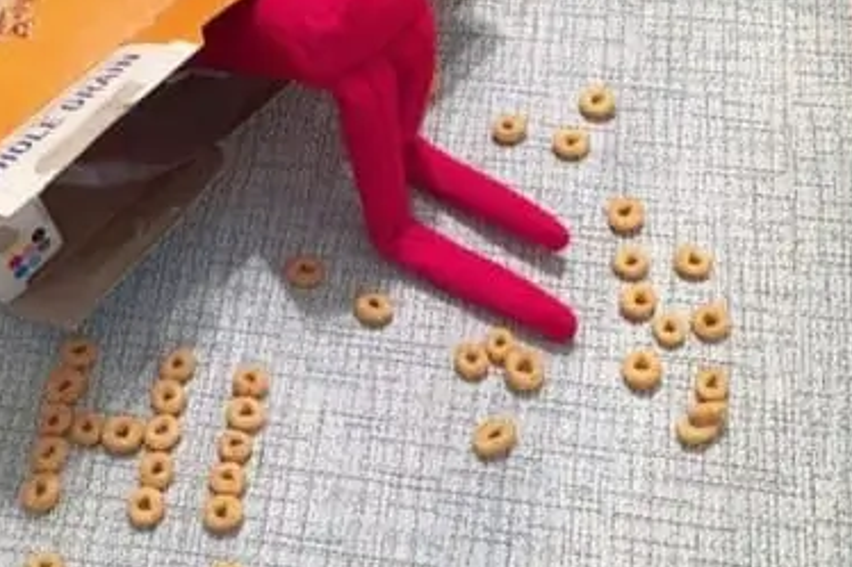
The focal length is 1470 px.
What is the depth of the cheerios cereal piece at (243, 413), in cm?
68.8
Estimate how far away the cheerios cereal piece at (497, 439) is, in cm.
67.1
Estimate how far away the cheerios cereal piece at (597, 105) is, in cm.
76.8
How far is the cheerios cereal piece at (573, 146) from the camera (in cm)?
75.4
